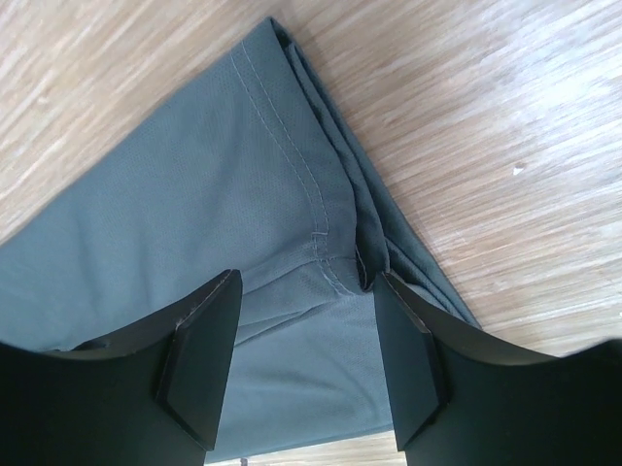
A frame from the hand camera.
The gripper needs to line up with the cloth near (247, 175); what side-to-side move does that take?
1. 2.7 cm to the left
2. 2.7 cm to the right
1

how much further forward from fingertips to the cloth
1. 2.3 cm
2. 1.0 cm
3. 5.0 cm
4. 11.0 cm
3

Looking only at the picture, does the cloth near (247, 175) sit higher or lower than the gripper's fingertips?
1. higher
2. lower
1

